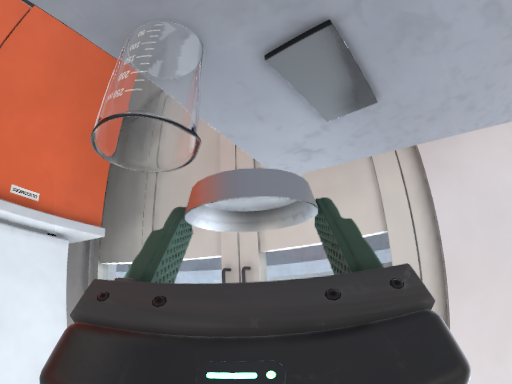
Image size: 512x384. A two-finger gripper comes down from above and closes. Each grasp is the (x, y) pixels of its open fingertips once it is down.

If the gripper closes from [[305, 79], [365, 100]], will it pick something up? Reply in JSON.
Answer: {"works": false, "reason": "too_narrow"}

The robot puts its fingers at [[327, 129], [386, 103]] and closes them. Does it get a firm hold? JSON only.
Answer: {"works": false, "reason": "misses"}

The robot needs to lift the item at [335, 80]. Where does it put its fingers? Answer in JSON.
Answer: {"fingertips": [[290, 95], [369, 60]]}

